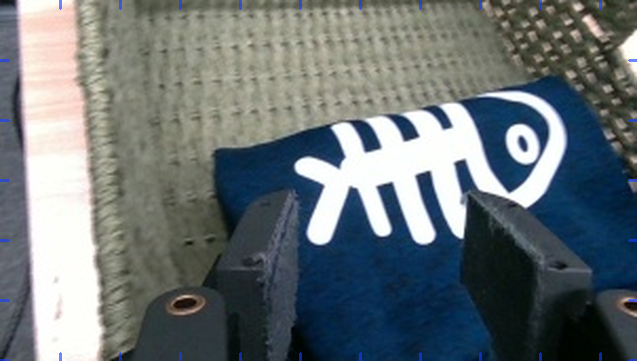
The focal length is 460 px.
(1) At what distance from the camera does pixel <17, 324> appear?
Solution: around 838 millimeters
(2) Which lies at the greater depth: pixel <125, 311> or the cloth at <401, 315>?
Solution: the cloth at <401, 315>
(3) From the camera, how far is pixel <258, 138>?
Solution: around 265 millimeters
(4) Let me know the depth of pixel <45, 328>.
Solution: around 207 millimeters
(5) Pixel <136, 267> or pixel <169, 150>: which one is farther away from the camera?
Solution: pixel <169, 150>
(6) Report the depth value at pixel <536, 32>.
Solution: around 309 millimeters
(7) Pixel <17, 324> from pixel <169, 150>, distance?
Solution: around 794 millimeters
